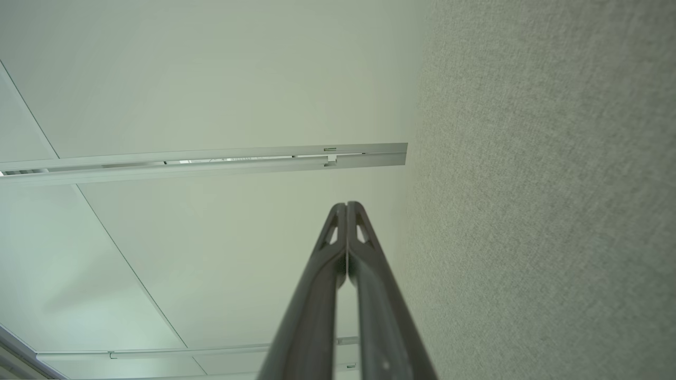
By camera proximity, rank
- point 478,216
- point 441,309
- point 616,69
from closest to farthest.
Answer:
point 616,69 < point 478,216 < point 441,309

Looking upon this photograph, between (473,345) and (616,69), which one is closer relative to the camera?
(616,69)

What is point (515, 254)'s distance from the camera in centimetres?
17.1

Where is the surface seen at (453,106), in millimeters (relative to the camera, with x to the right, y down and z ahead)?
(111, -78, 248)

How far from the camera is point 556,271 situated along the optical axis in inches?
5.45

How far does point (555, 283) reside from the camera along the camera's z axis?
139mm

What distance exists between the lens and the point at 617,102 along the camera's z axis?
102 mm

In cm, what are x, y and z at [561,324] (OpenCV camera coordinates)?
(12.2, 7.4, 13.6)

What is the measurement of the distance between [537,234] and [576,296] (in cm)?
3.7

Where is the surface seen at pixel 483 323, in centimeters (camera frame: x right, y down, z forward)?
(12.0, 11.1, 21.0)

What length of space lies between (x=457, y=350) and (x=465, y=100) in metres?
0.24

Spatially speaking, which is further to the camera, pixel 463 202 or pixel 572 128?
pixel 463 202

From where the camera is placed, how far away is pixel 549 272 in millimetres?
143

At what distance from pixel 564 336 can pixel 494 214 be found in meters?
0.08

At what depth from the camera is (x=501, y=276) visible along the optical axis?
0.607ft

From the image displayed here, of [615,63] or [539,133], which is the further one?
[539,133]

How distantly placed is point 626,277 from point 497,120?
116 millimetres

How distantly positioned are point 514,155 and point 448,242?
0.13 metres

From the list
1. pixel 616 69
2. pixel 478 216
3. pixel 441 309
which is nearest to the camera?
pixel 616 69

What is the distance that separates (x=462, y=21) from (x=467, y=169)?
0.13m

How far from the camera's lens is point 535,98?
0.15m

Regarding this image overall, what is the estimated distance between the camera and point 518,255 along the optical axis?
16.7 centimetres

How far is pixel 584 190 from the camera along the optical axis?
120mm
